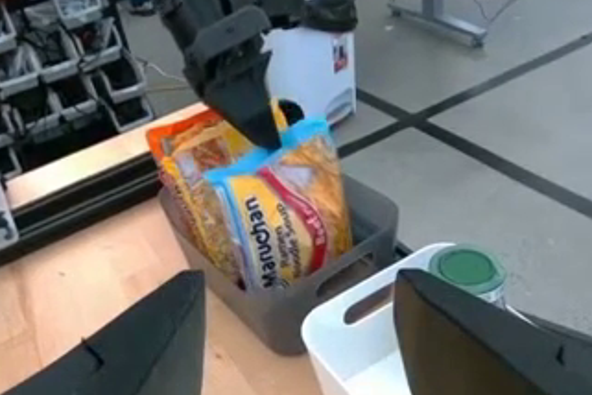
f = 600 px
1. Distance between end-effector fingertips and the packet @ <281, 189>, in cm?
roughly 37.1 centimeters
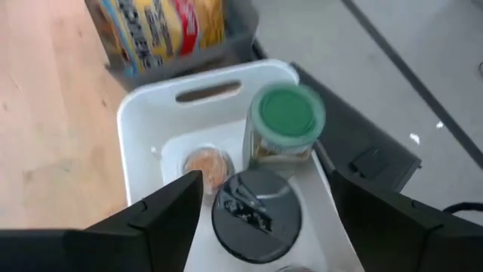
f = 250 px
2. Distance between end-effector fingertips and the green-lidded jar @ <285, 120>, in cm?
roughly 4.8 centimeters
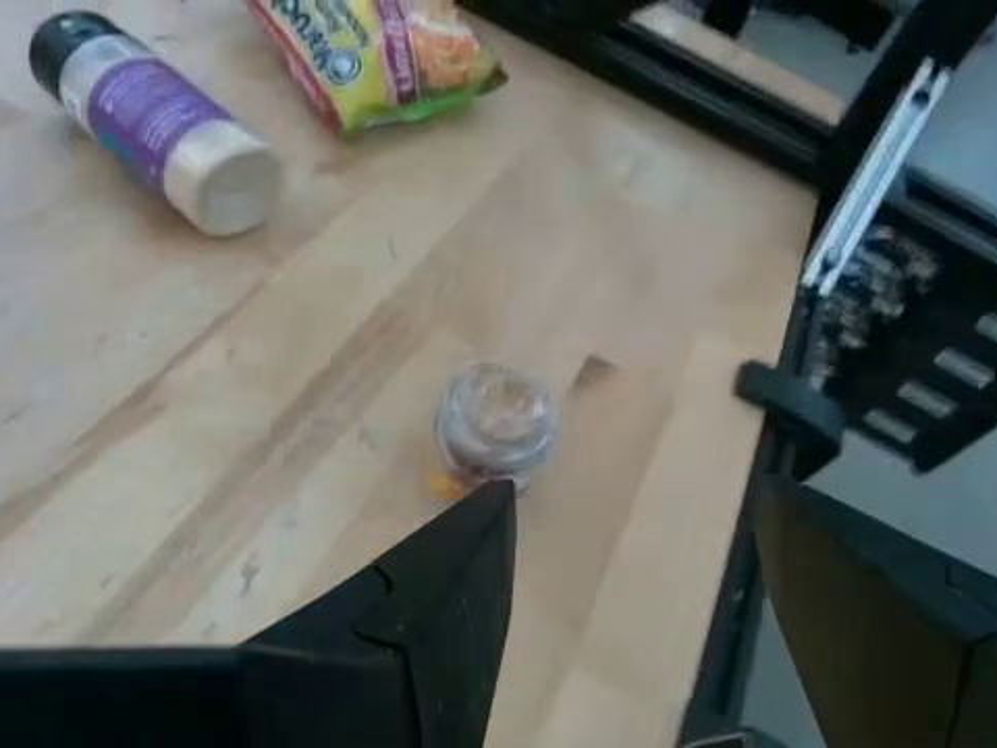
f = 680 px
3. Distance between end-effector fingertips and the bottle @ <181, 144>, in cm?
roughly 25.7 centimeters
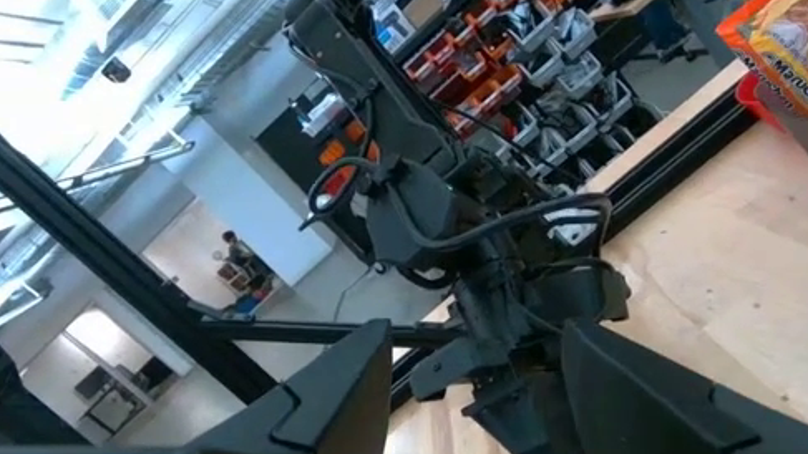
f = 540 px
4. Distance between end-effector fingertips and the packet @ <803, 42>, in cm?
roughly 40.2 centimeters
